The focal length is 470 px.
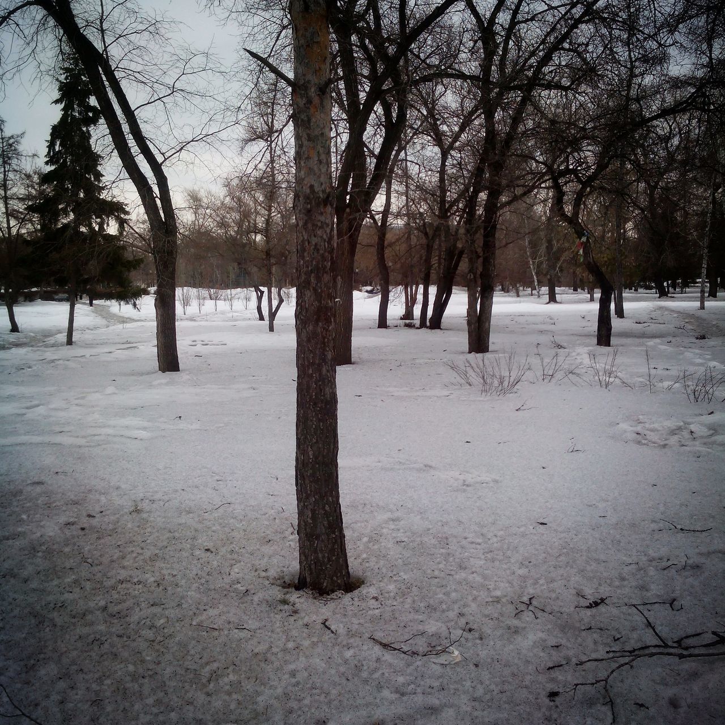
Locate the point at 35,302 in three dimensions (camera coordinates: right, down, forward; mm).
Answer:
(-23085, -4225, 33219)

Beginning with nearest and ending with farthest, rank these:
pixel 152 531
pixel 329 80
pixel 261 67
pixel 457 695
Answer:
1. pixel 457 695
2. pixel 329 80
3. pixel 152 531
4. pixel 261 67

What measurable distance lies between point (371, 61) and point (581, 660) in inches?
328

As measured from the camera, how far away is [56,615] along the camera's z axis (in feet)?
8.02

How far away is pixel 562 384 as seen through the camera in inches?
309

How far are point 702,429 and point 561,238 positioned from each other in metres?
20.2

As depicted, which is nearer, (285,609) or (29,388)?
(285,609)

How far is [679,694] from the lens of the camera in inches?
75.4

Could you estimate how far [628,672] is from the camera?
6.73ft

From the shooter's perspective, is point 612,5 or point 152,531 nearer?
point 152,531

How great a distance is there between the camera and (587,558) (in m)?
2.95

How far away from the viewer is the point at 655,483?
3.93 m

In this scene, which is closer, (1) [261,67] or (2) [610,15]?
(1) [261,67]

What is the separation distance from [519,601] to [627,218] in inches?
470

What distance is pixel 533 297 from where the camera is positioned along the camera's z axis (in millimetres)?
44500

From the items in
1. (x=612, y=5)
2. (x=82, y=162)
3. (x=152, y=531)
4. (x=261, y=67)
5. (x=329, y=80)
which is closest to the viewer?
(x=329, y=80)

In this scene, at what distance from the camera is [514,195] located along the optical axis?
1113cm

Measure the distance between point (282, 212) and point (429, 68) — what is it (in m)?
9.29

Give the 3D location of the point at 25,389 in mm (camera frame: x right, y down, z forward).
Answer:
(-5833, 465, 8125)

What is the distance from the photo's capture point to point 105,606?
99.6 inches

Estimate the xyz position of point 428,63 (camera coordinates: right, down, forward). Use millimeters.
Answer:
(1083, -4912, 7711)

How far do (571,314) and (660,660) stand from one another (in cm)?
2438

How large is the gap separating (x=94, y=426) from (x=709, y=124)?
9695mm
